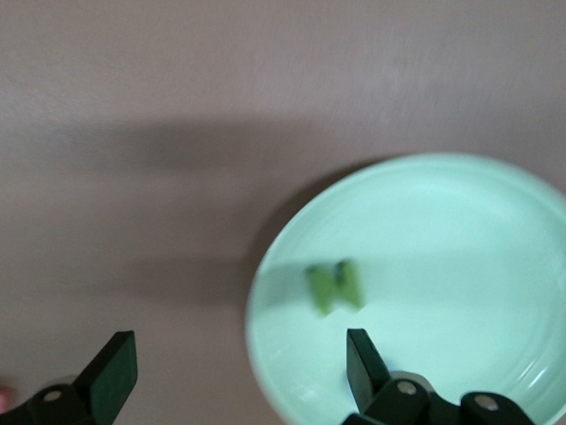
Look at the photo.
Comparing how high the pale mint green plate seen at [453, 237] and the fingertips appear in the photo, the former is higher.
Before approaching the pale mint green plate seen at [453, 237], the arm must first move 0.124 m right and 0.033 m up.
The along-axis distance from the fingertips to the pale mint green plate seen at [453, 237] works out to 0.056 m.
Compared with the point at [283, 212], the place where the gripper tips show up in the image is lower.
